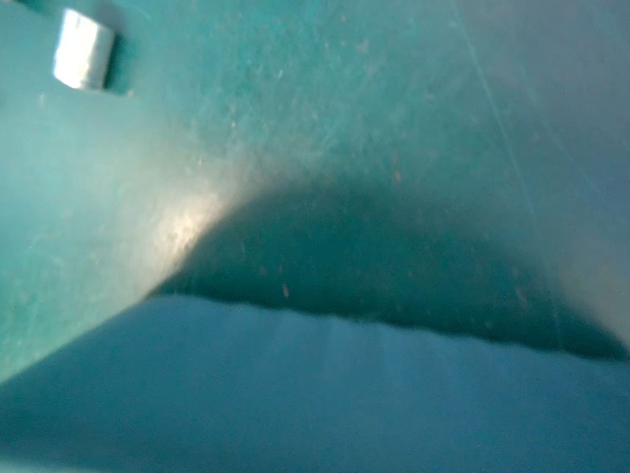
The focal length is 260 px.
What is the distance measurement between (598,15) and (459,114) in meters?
0.044

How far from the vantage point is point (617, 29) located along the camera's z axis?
72 millimetres

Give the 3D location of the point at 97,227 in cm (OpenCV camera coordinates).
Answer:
(-8.2, -0.3, 10.3)

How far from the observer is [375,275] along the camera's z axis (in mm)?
97

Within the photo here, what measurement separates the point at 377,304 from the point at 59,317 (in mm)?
131

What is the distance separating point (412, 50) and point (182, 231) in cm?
9.6

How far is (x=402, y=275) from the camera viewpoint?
9.6 cm

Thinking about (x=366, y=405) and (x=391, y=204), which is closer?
(x=366, y=405)

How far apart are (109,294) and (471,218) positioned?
0.140 metres

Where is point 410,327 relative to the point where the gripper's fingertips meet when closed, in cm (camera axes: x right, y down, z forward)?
(2.8, -1.6, 0.5)

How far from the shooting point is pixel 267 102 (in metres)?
0.086

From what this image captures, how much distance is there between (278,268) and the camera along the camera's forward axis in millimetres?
100

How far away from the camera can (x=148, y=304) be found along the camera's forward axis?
9.3 centimetres

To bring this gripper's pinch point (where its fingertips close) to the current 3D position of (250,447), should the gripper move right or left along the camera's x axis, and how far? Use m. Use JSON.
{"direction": "left", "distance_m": 0.021}

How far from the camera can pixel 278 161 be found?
0.090m

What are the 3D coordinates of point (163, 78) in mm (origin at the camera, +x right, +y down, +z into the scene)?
(-50, -48, 87)

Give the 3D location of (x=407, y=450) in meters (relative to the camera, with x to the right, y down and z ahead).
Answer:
(0.020, 0.043, 0.057)

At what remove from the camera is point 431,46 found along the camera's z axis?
0.077 meters

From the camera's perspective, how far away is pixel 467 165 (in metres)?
0.085

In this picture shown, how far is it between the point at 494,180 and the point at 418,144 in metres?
0.028

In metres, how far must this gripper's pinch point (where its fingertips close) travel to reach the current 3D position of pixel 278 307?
0.033

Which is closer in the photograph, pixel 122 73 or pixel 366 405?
pixel 366 405

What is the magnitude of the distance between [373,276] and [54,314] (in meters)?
0.132
